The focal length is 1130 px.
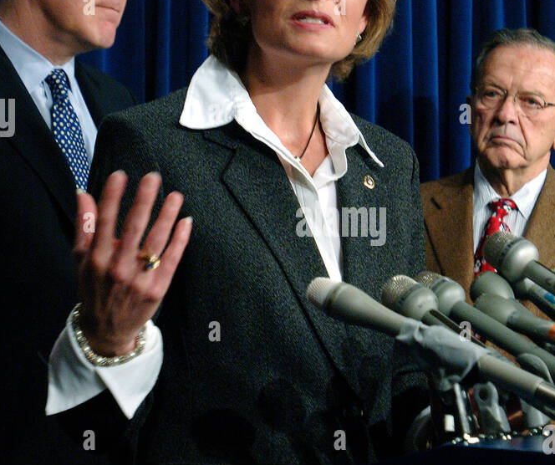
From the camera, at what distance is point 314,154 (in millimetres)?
1606

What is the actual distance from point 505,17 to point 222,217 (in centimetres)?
162

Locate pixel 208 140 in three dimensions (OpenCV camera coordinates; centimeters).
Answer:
(-9, -12, 145)

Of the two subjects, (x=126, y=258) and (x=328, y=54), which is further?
(x=328, y=54)

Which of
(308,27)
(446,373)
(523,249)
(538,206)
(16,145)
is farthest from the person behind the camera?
(538,206)

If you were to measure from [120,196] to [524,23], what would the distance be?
190cm

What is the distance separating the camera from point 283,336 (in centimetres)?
132

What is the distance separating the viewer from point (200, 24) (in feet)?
8.10

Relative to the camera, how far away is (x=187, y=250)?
1.37 meters

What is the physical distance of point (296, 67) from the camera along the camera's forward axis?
5.25 feet

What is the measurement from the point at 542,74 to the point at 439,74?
1.02ft

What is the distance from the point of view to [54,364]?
1.18 meters

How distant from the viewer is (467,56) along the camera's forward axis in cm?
273

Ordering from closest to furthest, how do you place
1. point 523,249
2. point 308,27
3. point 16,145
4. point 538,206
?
point 523,249 < point 308,27 < point 16,145 < point 538,206

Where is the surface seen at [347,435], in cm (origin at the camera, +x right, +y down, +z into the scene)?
(8, 23, 129)

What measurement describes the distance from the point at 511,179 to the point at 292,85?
103 cm

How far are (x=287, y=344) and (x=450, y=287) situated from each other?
0.86 ft

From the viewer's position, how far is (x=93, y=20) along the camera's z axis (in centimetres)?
222

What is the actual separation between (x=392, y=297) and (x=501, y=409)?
0.51ft

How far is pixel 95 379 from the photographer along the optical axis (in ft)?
3.84

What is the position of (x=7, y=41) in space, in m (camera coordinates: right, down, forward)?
(-0.51, -0.36, 2.20)

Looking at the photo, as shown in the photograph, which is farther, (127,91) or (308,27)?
(127,91)

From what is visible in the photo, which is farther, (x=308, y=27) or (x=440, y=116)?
(x=440, y=116)
